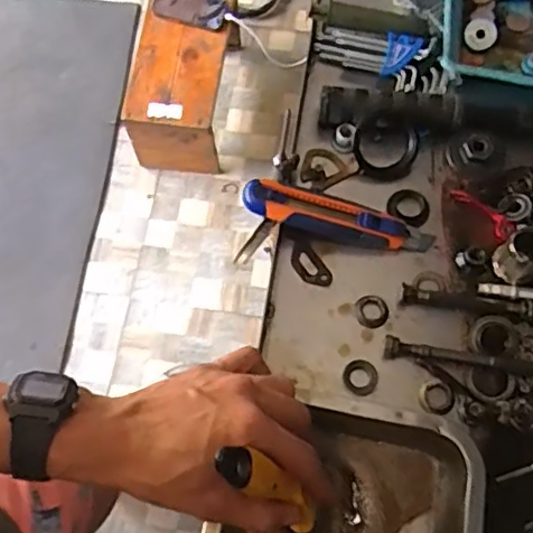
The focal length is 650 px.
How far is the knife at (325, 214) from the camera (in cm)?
55.6
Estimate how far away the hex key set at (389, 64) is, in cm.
61.5
